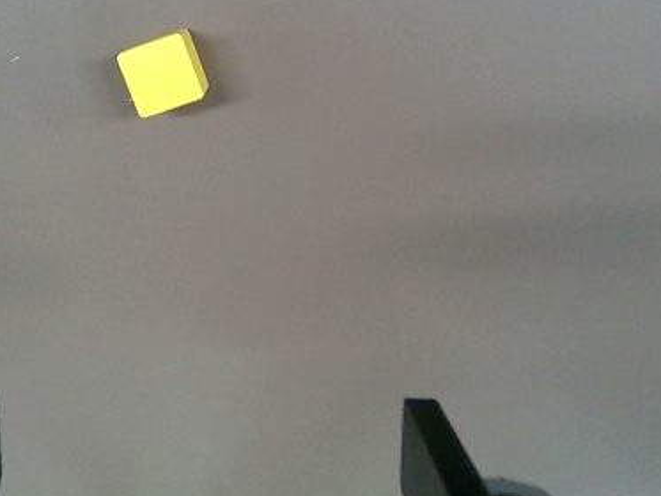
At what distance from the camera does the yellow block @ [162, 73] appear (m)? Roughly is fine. About 0.49 meters
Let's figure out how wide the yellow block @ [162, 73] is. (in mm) About 57 millimeters
